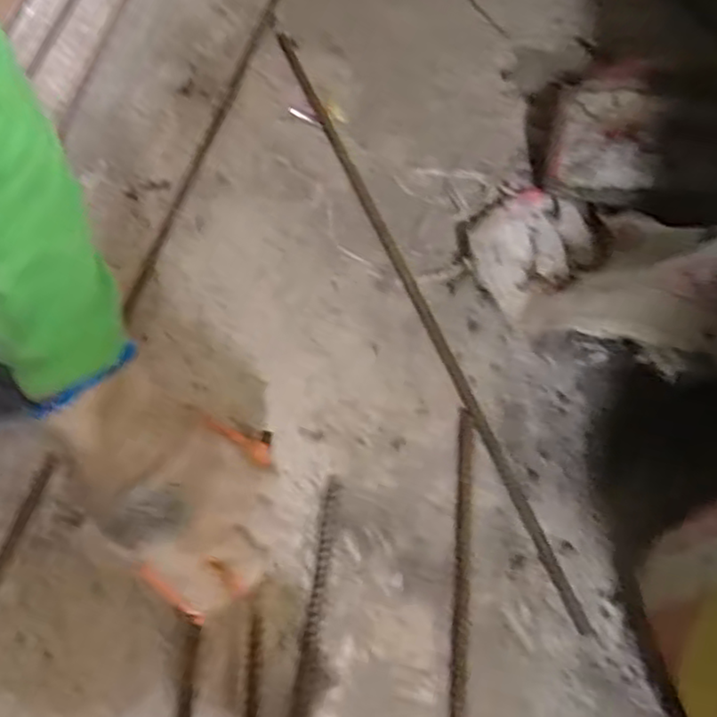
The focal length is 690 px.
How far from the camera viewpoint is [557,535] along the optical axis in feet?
1.765

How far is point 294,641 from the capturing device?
1.617ft

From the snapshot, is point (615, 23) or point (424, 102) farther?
point (615, 23)

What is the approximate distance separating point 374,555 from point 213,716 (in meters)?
0.153

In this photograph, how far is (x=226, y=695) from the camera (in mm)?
469

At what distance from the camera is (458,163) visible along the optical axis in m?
0.709

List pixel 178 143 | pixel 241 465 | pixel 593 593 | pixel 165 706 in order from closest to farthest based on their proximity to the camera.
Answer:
pixel 241 465 < pixel 165 706 < pixel 593 593 < pixel 178 143

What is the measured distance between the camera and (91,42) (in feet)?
2.480

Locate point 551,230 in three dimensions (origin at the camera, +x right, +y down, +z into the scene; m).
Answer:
(0.187, -0.124, 0.672)

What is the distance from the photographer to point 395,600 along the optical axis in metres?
0.506

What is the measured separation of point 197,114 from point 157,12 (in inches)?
7.48

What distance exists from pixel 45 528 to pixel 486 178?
51.1cm

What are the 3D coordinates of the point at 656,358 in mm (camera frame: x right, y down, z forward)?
(225, 0, 525)

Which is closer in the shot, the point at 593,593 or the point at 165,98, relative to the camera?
the point at 593,593

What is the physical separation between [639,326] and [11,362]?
43.2 centimetres

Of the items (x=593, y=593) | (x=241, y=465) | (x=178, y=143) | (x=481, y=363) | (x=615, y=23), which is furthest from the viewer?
(x=615, y=23)

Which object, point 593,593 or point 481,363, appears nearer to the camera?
point 593,593

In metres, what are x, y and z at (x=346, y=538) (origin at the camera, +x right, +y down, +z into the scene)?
(-0.009, 0.136, 0.525)

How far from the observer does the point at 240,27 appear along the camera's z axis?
0.778 metres

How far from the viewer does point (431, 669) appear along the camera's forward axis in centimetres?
48.9

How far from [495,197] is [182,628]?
0.475 meters

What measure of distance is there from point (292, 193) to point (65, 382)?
357mm

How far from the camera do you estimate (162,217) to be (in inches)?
25.33
